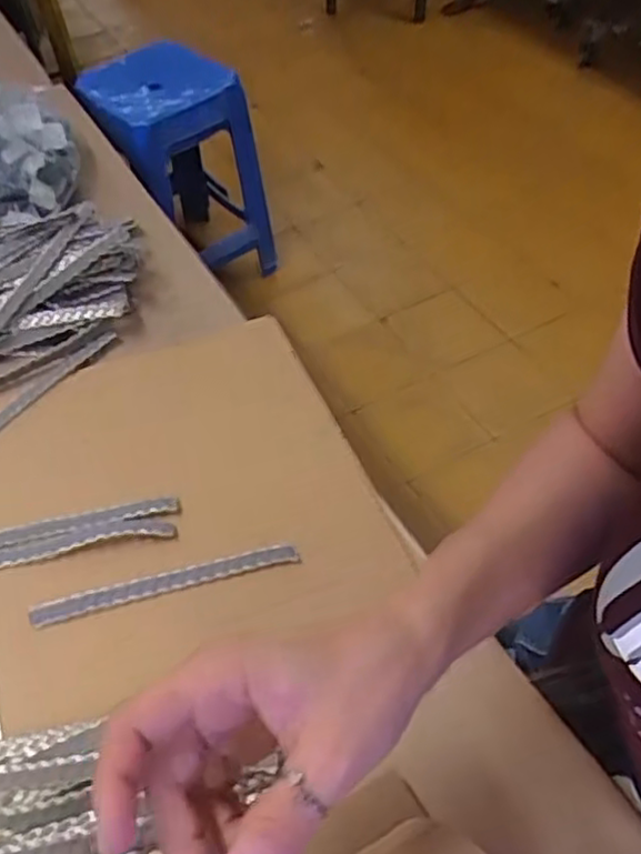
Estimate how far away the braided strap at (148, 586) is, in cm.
48.6
